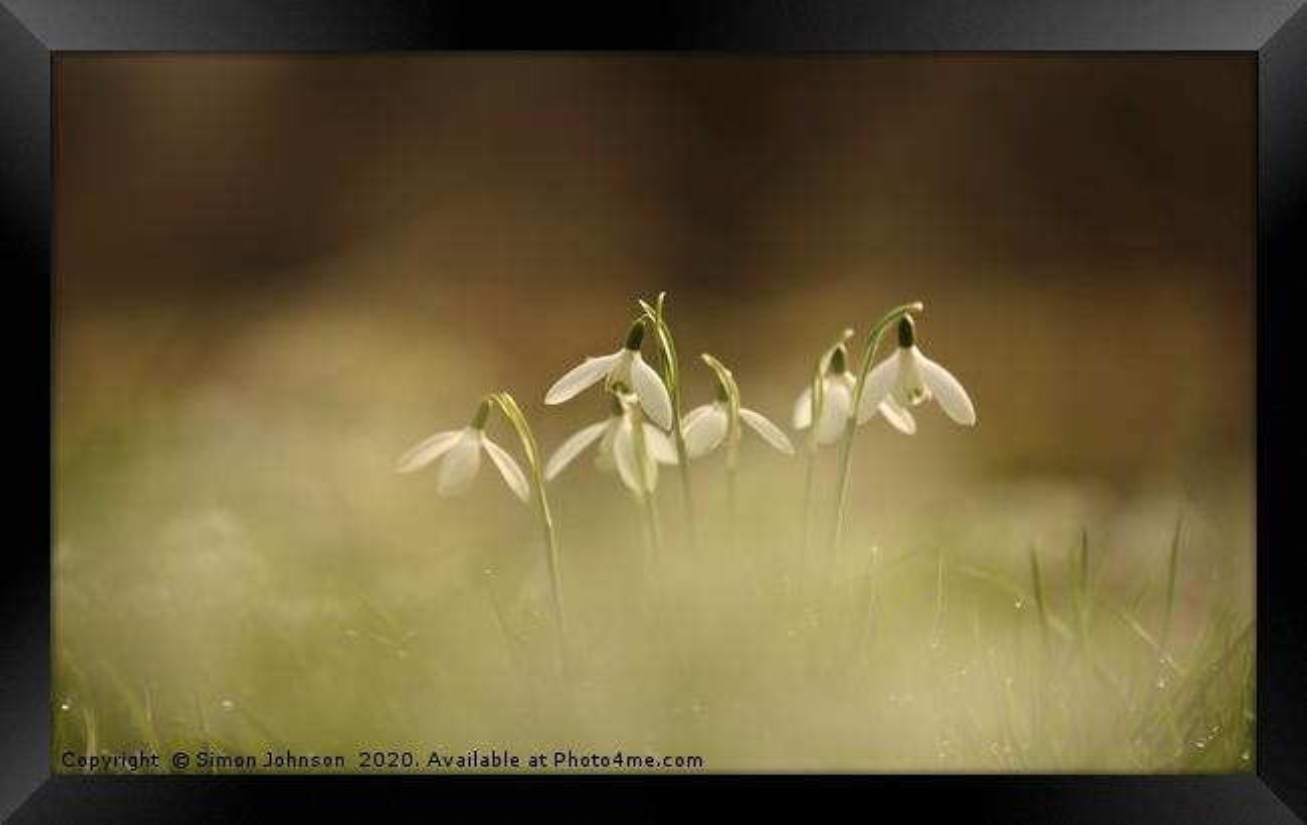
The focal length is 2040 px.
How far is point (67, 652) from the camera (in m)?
0.55
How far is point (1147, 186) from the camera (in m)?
0.55
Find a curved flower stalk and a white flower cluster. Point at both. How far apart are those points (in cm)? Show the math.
Curved flower stalk: pixel (855, 423), depth ≈ 55.2 cm
White flower cluster: pixel (696, 423), depth ≈ 55.2 cm
Offset across the image ≈ 4.3 cm
Depth offset = 55.2 - 55.2 = 0.0 cm
Total distance = sqrt(offset across the image^2 + depth offset^2) = sqrt(4.3^2 + 0.0^2) = 4.3 cm
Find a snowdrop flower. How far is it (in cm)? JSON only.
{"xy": [465, 457], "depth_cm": 55.0}
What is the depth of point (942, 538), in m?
0.55
